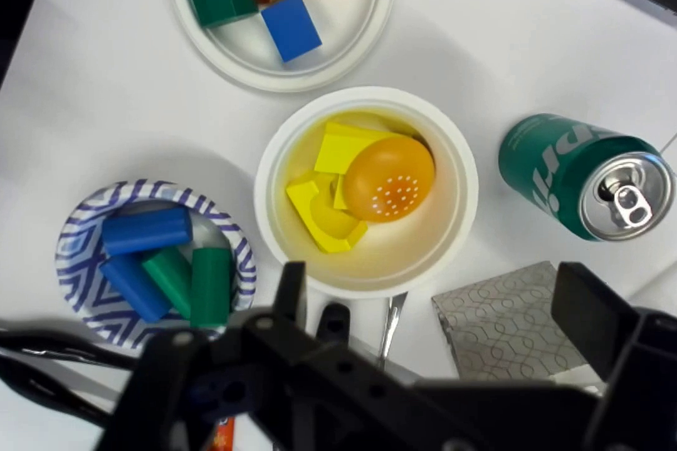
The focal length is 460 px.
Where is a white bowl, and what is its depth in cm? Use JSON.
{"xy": [366, 284], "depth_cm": 33.7}
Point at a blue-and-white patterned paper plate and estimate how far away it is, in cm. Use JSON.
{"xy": [75, 226], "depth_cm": 32.8}
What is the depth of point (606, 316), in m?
0.13
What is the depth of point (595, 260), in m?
0.40
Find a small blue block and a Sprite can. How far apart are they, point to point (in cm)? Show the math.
Small blue block: pixel (292, 31), depth ≈ 27.3 cm
Sprite can: pixel (570, 169), depth ≈ 26.0 cm
Difference across the image ≈ 17.9 cm
Depth difference = 27.3 - 26.0 = 1.3 cm
Distance = sqrt(difference across the image^2 + depth difference^2) = sqrt(17.9^2 + 1.3^2) = 17.9 cm
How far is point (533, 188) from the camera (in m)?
0.30
